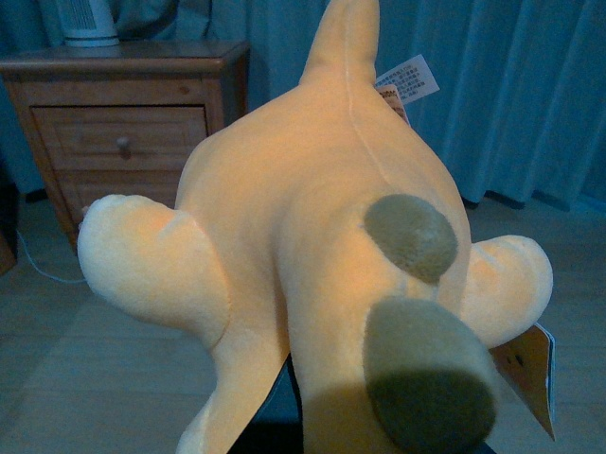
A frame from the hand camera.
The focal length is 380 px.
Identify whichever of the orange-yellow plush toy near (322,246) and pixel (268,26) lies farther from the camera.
Pixel (268,26)
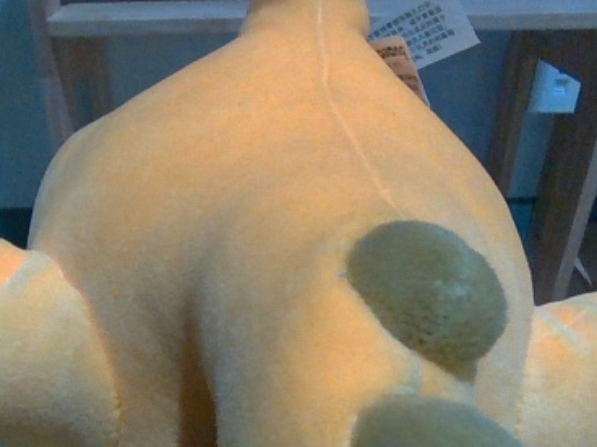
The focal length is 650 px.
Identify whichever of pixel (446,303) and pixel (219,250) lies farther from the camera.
Pixel (219,250)
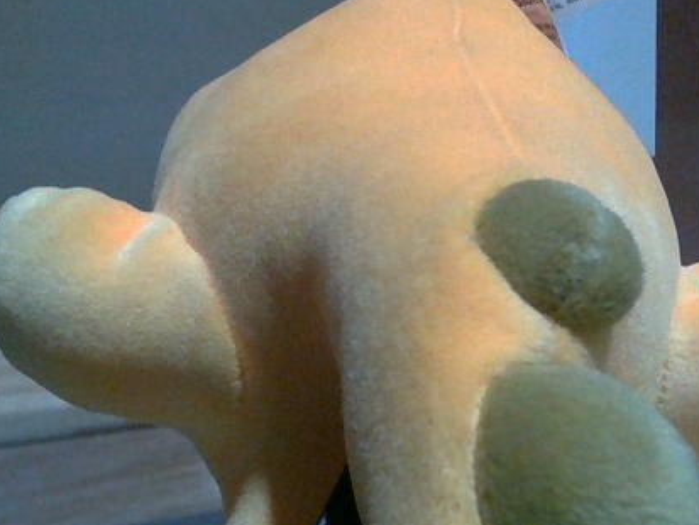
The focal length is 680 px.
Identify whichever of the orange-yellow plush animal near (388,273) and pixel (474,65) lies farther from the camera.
Pixel (474,65)
